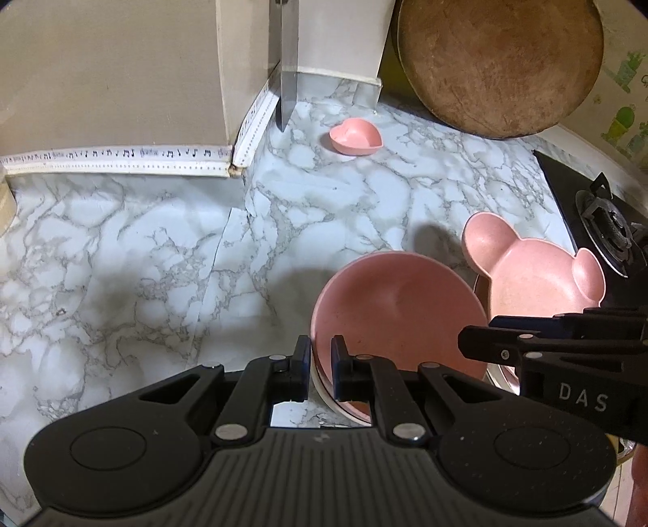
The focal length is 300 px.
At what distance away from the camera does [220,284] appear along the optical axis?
0.884ft

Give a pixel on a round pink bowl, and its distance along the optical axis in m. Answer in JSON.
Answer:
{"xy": [399, 312], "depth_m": 0.199}

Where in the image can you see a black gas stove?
[608, 227]

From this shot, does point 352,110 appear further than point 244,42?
Yes

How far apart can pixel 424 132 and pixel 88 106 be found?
0.466 m

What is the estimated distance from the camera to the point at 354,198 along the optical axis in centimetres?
33.9

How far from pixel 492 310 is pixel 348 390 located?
192 mm

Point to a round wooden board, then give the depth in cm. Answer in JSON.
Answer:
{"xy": [498, 61], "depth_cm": 31.6}

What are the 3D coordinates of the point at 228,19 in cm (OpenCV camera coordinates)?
(-6.8, -18.5, 15.9)

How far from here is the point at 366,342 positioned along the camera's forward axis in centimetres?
19.3

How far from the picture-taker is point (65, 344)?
21.4cm

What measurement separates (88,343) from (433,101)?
55.8cm

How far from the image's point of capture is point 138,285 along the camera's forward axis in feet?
0.844

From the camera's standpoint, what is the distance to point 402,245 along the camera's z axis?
31.5cm

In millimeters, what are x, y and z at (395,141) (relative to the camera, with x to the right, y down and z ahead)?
(110, -187, 408)

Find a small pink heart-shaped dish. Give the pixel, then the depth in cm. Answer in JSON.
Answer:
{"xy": [355, 137], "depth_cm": 38.3}

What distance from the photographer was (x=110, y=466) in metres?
0.039

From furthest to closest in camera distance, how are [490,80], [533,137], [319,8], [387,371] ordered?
[533,137]
[490,80]
[319,8]
[387,371]

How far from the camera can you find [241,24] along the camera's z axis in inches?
7.32

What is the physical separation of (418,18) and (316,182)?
27.4cm

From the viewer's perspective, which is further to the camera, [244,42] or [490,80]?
[490,80]
